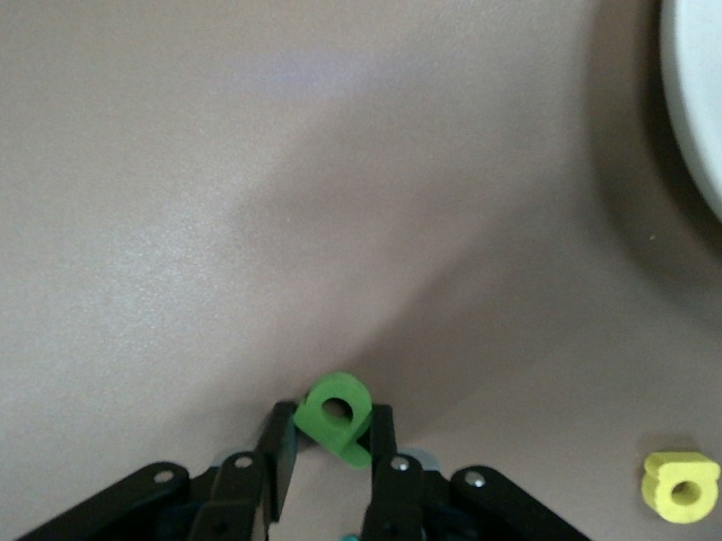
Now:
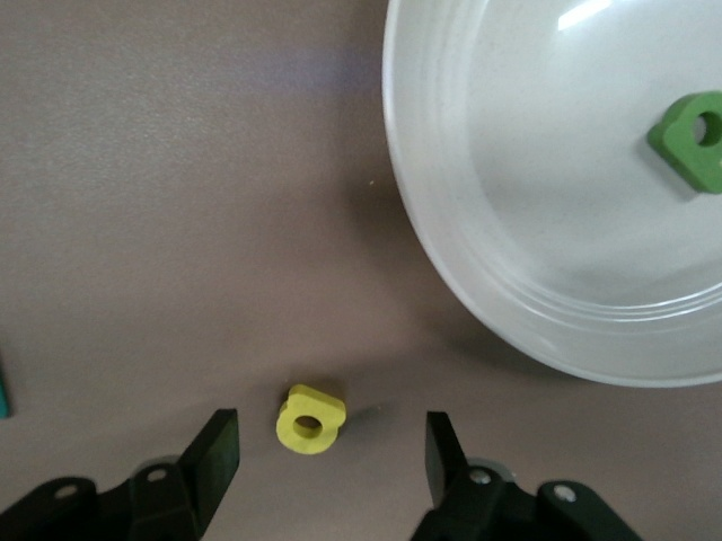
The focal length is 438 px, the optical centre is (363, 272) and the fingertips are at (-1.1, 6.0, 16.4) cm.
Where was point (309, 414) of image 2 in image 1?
[683, 479]
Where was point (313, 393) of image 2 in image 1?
[679, 457]
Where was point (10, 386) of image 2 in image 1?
out of view
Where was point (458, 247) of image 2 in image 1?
out of view
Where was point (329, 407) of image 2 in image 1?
[701, 464]
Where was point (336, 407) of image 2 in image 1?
[706, 461]
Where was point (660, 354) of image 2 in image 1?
out of view
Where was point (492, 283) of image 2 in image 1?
out of view
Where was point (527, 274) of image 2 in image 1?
out of view
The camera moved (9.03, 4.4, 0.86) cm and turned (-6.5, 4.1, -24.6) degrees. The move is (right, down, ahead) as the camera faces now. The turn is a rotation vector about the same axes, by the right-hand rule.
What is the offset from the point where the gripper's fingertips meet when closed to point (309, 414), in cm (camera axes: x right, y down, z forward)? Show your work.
Same point in image 1: (683, 479)
Lens distortion: small
Corrected for the turn = (683, 479) rotated by (6.5, -4.1, 24.6) degrees = (529, 511)
Parallax in x = 529 - 309 = 220 px
Pixels from centre = 529 - 363 = 166 px
Depth = (focal length × move right - pixels from centre × move ahead) / parallax = (438 × 9.03 - 166 × 0.86) / 220 = (3955.14 - 142.76) / 220 = 3812.38 / 220 = 17.3 cm
Right of the camera = (x - centre x) × depth / focal length = (309 - 363) × 17.3 / 438 = -2.1 cm
Down from the camera = (y - centre y) × depth / focal length = (414 - 272) × 17.3 / 438 = 5.6 cm
From the fingertips = (right, down, depth) - fingertips = (-2.1, 5.6, 17.3) - (-1.1, 6.0, 16.4) = (-1.0, -0.4, 0.9) cm
Between the fingers? maybe
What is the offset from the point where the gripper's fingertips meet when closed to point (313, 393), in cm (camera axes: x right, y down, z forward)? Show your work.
Same point in image 1: (679, 457)
Lens distortion: small
Corrected for the turn = (679, 457) rotated by (6.5, -4.1, 24.6) degrees = (535, 493)
Parallax in x = 535 - 313 = 222 px
Pixels from centre = 535 - 363 = 172 px
Depth = (focal length × move right - pixels from centre × move ahead) / parallax = (438 × 9.03 - 172 × 0.86) / 222 = (3955.14 - 147.92) / 222 = 3807.22 / 222 = 17.1 cm
Right of the camera = (x - centre x) × depth / focal length = (313 - 363) × 17.1 / 438 = -2.0 cm
Down from the camera = (y - centre y) × depth / focal length = (393 - 272) × 17.1 / 438 = 4.7 cm
From the fingertips = (right, down, depth) - fingertips = (-2.0, 4.7, 17.1) - (-1.1, 6.0, 16.4) = (-0.9, -1.3, 0.7) cm
Between the fingers? maybe
